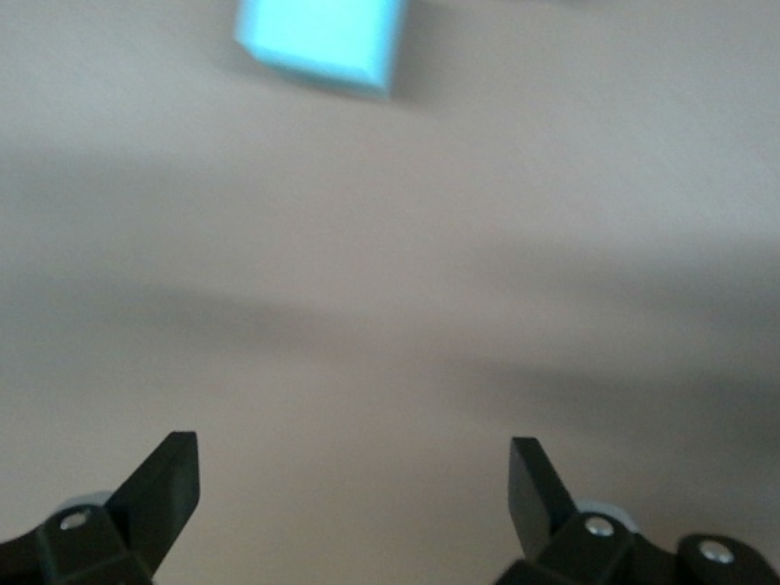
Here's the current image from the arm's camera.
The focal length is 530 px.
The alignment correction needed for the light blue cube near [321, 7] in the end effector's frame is 0.8 in left and 6.7 in up.
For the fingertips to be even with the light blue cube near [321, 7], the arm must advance 3.5 in.
